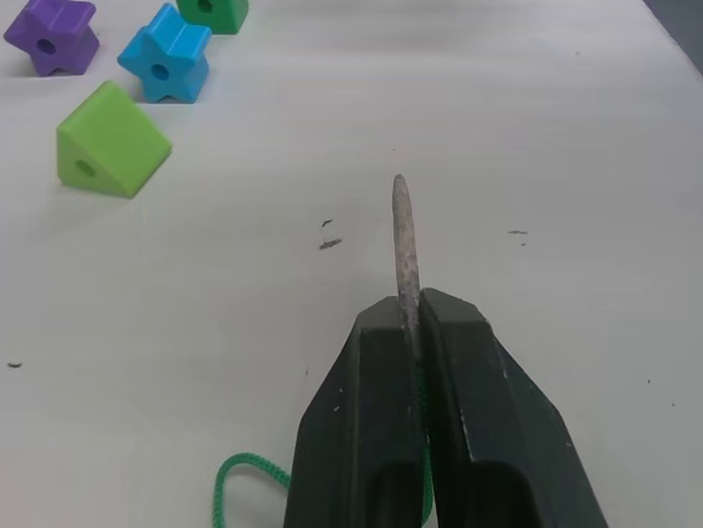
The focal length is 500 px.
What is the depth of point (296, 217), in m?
0.172
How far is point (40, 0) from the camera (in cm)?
22.1
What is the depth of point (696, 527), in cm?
10.8
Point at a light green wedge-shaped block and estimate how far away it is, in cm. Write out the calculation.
Position in the image: (112, 147)
Endpoints: (71, 186), (143, 113)
Apparent size = √((143 - 71)² + (186 - 113)²) = 103 px
Real size ≈ 3.7 cm
Distance = focal length · real size / apparent size = 500 · 3.7 / 103 = 18.0 cm
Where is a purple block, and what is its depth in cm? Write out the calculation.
Position in the image: (50, 28)
Endpoints: (34, 67), (81, 1)
Apparent size = √((81 - 34)² + (67 - 1)²) = 81 px
Real size ≈ 3.8 cm
Distance = focal length · real size / apparent size = 500 · 3.8 / 81 = 23.5 cm
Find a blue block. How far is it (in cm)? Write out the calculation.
Position in the image: (164, 55)
Endpoints: (145, 98), (190, 23)
Apparent size = √((190 - 145)² + (98 - 23)²) = 87 px
Real size ≈ 3.8 cm
Distance = focal length · real size / apparent size = 500 · 3.8 / 87 = 21.8 cm
